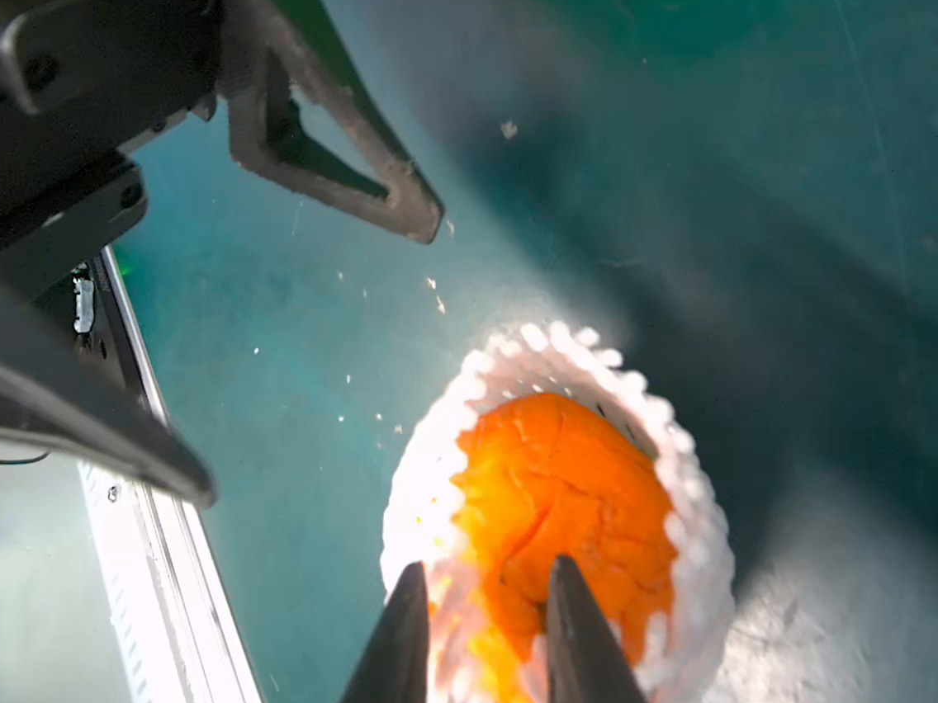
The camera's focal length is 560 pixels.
> Gripper aimed at the orange, within 30 millimetres?
Yes.
